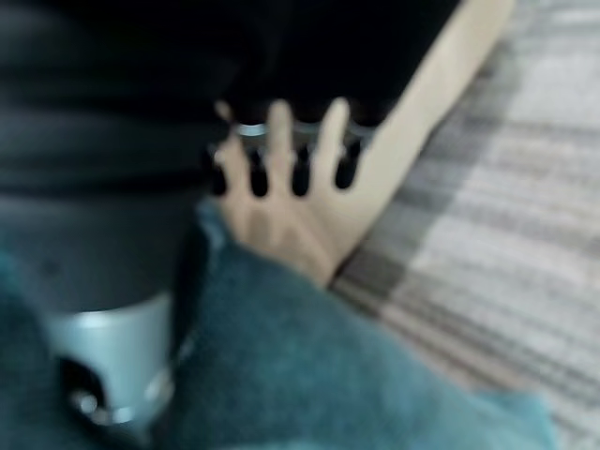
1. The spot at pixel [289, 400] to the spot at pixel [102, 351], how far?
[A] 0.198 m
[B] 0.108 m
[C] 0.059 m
[C] 0.059 m
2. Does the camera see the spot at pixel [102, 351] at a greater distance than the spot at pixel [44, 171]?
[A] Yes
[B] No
[A] Yes
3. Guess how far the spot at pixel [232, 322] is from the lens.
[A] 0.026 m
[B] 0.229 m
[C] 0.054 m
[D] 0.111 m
[D] 0.111 m
